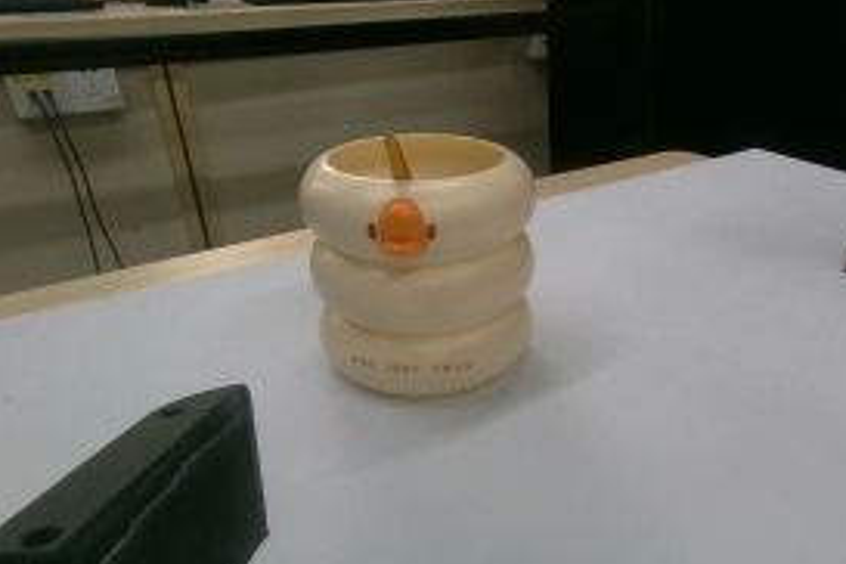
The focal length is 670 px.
Does the cream ringed holder at (419, 264) measure less than 7 cm from side to side? (Y/N) N
